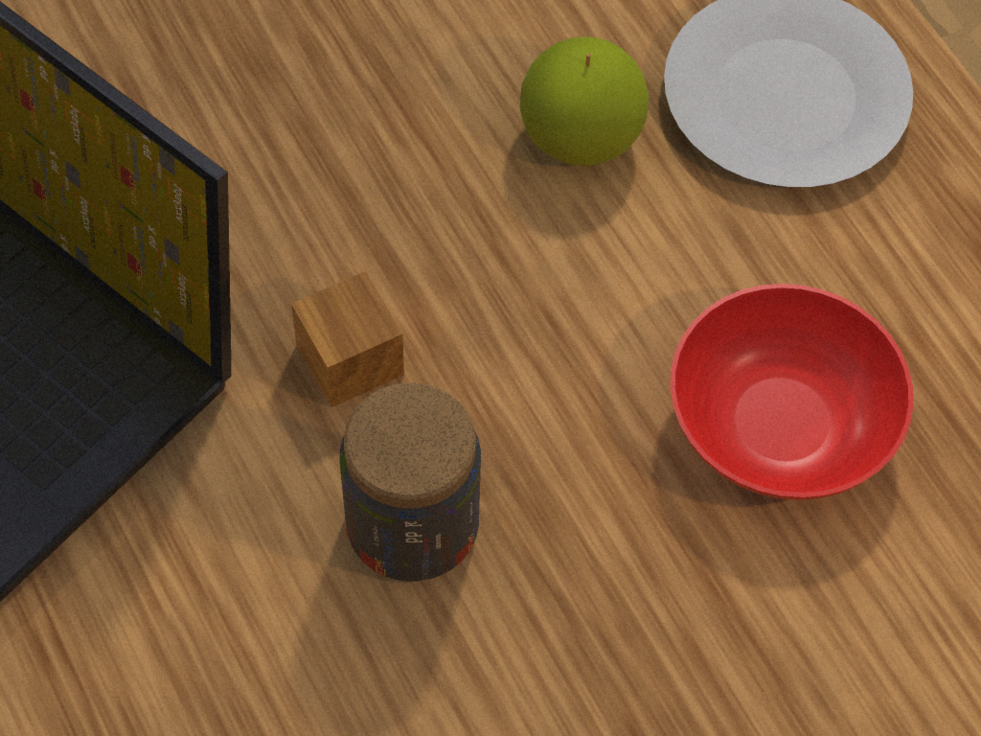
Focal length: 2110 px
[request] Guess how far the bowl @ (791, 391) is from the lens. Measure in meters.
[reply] ~1.30 m
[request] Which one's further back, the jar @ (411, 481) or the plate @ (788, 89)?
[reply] the plate
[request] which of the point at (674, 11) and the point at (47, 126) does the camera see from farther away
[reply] the point at (674, 11)
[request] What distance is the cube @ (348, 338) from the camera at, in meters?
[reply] ~1.26 m
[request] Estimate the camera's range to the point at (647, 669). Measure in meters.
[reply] ~1.22 m
